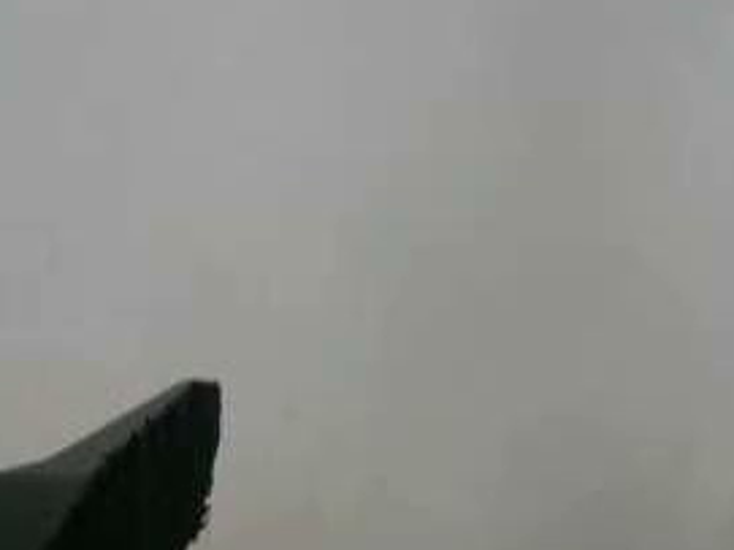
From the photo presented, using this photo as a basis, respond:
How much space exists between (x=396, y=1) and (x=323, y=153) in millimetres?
78

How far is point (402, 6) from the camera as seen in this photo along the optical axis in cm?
52.1

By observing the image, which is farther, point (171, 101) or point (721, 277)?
point (171, 101)

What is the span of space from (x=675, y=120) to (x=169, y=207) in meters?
0.306

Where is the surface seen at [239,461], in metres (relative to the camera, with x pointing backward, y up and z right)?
(-0.567, -0.090, -0.079)

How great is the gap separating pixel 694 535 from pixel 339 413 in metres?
0.223

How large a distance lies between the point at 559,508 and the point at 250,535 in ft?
0.653

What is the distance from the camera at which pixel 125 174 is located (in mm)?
575

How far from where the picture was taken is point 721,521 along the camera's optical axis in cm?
48.8

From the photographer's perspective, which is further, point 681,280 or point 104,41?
point 104,41

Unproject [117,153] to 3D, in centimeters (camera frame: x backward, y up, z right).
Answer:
(-57.6, 5.4, -15.0)

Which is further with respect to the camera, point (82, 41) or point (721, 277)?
point (82, 41)

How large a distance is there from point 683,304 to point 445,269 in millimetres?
140

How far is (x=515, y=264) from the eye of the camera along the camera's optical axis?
0.512 m

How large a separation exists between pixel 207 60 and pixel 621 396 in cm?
28.8

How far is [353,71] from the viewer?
532mm

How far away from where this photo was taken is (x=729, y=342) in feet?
1.578

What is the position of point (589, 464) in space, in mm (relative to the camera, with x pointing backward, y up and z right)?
(-508, -85, 132)

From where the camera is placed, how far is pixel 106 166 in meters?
0.578

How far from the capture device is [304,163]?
1.783ft

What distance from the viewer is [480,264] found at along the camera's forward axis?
51.8 cm
